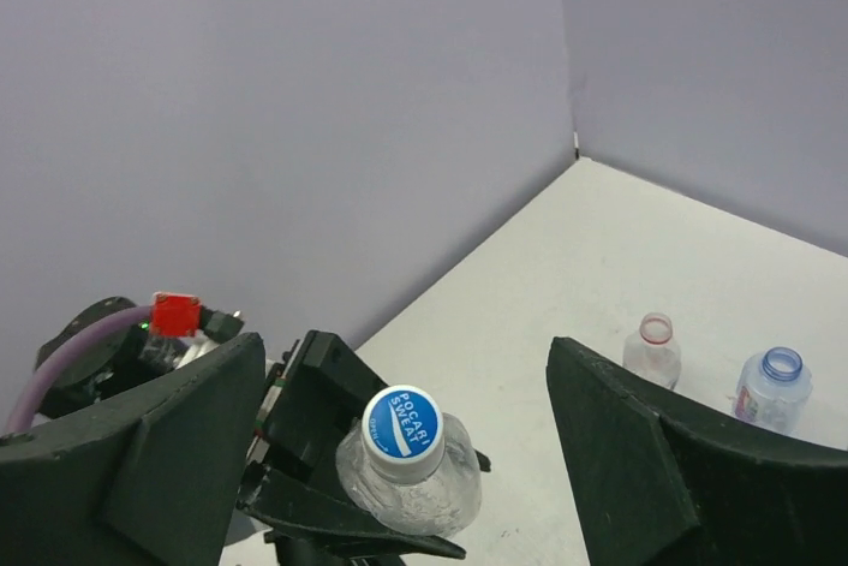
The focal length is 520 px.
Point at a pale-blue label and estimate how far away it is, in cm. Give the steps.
Pixel: (401, 421)
Opposite edges: (374, 407), (432, 441)
Span in the image = sqrt((432 - 374)**2 + (441 - 407)**2) = 67 px
Real span ~ 2.4 cm
Distance = focal length * real span / span in the image = 520 * 2.4 / 67 = 18.6 cm
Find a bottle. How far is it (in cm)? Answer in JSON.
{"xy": [649, 349], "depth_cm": 55.2}
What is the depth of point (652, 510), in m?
0.084
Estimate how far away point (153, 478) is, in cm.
8.4
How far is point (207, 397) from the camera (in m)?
0.106
